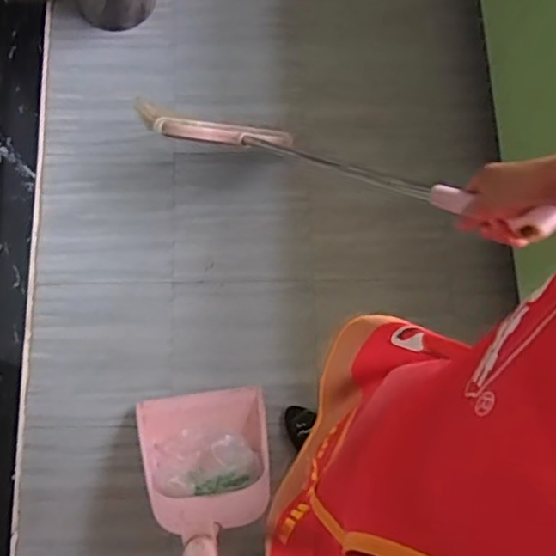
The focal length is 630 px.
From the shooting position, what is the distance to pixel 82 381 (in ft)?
4.32

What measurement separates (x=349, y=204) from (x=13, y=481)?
3.099 ft

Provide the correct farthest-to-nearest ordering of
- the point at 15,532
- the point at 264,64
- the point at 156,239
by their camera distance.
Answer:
the point at 264,64
the point at 156,239
the point at 15,532

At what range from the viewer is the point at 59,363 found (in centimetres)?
132.0

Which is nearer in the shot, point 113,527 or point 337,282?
point 113,527

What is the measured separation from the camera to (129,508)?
124.0 centimetres

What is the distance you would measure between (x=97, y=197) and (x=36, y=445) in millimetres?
571

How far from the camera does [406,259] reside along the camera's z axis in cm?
146.7

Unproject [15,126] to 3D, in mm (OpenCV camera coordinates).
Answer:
(-614, -353, 1447)

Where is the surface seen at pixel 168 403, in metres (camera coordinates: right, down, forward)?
(-0.229, 0.260, 1.286)

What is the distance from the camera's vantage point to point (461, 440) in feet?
0.86

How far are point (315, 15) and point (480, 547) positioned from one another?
1649 mm

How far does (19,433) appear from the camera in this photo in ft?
4.15

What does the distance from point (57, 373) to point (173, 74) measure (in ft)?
2.49

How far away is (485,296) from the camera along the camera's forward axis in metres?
1.45

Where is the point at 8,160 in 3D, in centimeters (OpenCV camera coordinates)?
(-62.0, -27.0, 141.6)

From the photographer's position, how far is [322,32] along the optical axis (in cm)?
167.0

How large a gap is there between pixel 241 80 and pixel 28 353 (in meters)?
0.82

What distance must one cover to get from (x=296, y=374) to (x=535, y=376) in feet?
3.66

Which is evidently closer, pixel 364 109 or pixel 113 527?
pixel 113 527

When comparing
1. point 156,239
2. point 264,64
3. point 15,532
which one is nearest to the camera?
point 15,532

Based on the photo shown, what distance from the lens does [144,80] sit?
1.50 m
